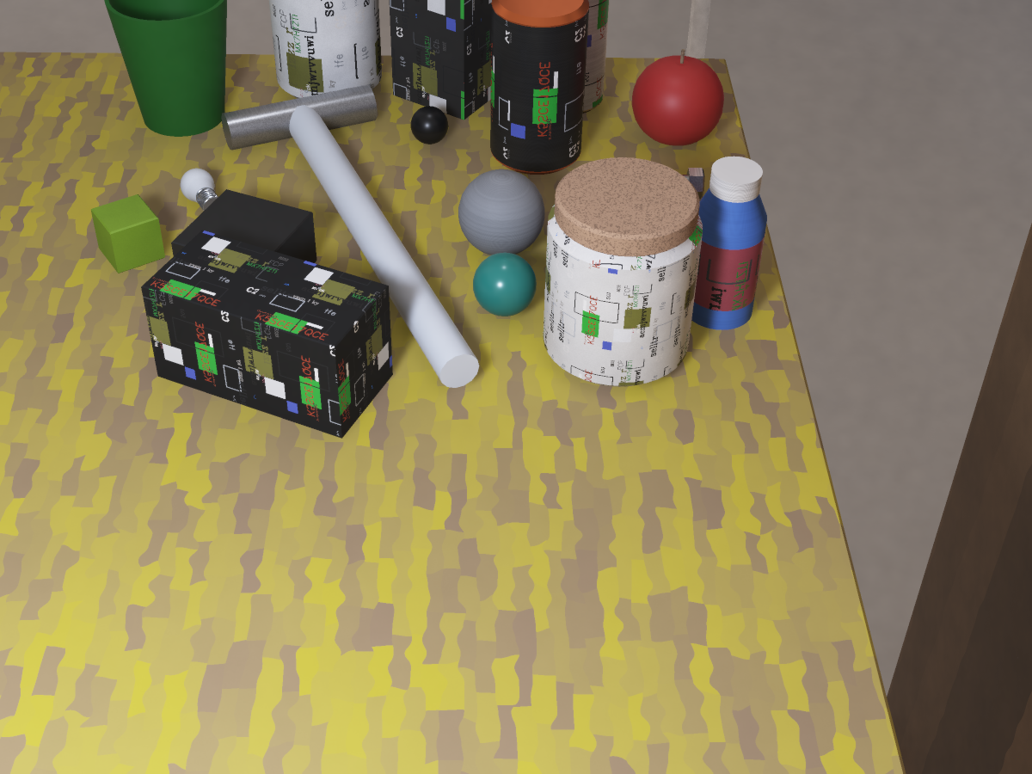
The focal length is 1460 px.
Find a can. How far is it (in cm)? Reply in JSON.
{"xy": [537, 82], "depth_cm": 98.8}
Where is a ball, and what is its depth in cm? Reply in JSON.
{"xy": [501, 212], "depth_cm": 92.6}
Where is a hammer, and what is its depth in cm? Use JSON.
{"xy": [359, 212], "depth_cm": 95.8}
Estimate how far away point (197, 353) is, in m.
0.84
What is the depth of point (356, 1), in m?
1.06
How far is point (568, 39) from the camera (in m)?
0.97
